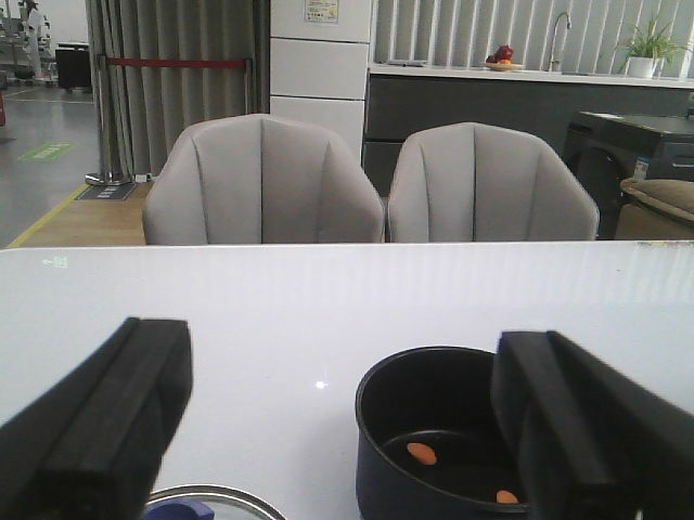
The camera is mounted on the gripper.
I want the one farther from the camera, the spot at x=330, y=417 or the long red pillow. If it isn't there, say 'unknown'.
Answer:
unknown
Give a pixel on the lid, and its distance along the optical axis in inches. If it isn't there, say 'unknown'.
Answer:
x=233, y=501, 15.8 inches
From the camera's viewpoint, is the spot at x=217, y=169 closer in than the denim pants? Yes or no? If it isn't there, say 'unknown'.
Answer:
unknown
